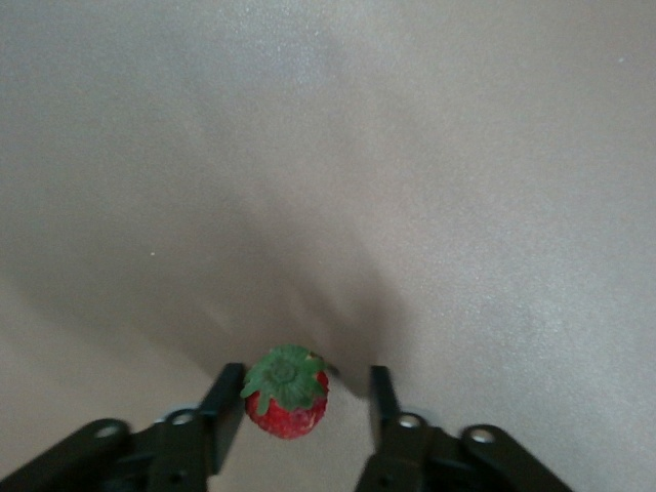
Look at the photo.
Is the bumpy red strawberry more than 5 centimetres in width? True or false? False.
